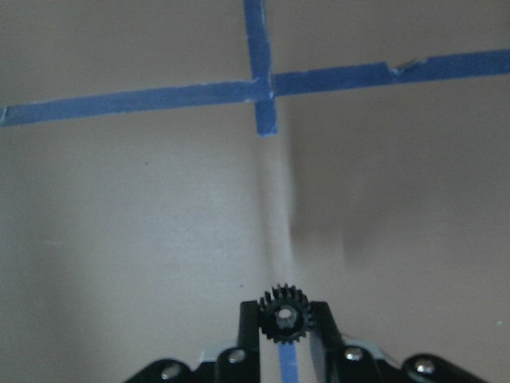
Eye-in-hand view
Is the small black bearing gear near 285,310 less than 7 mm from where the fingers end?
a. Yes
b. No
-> b.
